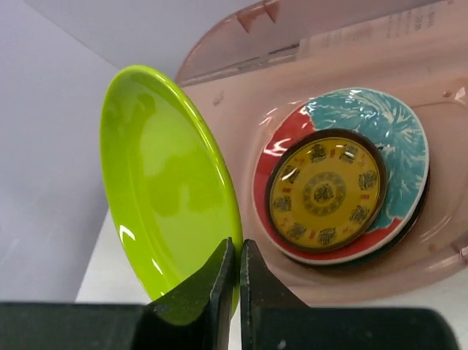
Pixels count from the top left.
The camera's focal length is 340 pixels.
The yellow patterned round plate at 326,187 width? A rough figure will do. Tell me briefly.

Around 15 centimeters, I'd say.

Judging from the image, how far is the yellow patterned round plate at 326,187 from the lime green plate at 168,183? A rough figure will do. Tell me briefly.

Somewhere around 23 centimeters.

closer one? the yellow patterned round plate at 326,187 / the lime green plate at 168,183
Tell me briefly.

The lime green plate, I think.

